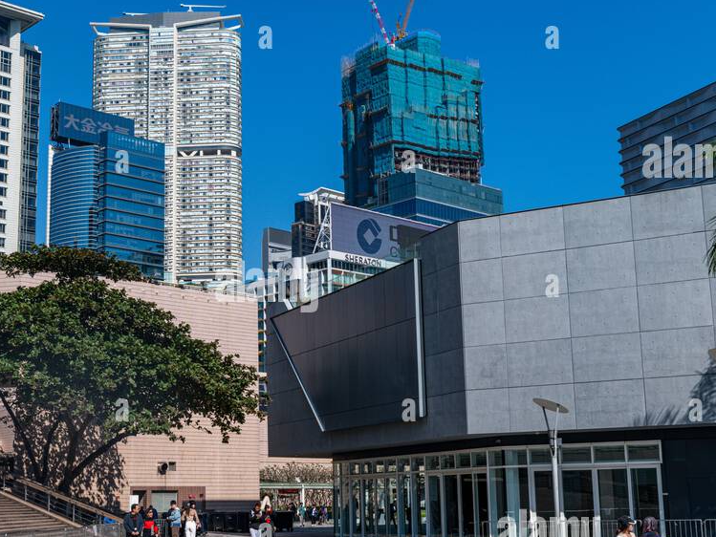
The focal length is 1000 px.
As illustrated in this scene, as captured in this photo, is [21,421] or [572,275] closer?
[572,275]

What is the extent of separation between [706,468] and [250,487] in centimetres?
4314

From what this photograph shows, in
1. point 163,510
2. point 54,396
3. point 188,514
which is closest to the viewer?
point 188,514

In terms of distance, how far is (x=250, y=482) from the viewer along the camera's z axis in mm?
71194

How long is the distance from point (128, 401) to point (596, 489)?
19.3 metres

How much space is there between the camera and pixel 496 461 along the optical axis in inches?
1439

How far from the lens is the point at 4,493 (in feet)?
125

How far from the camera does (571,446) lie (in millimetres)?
35155

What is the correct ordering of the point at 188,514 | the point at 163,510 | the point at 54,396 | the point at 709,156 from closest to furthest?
the point at 709,156 < the point at 188,514 < the point at 54,396 < the point at 163,510

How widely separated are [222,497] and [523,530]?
38.1 m

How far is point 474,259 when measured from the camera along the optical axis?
35769 millimetres

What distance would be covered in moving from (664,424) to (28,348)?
25.4 meters

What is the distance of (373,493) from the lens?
144 ft

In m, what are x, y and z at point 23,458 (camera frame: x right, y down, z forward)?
(-18.94, 10.73, 54.68)

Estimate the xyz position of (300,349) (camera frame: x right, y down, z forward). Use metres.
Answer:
(-2.69, 3.79, 46.62)

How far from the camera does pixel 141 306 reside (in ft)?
147

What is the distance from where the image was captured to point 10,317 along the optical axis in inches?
1618

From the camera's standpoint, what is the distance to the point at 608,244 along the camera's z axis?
34204 mm

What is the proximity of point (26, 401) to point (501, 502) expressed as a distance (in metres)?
20.8

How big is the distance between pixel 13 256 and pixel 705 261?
3024 cm

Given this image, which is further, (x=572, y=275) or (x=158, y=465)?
(x=158, y=465)

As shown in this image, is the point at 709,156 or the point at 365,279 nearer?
the point at 709,156

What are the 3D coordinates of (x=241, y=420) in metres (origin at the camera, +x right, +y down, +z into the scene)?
(-5.26, 6.89, 44.55)
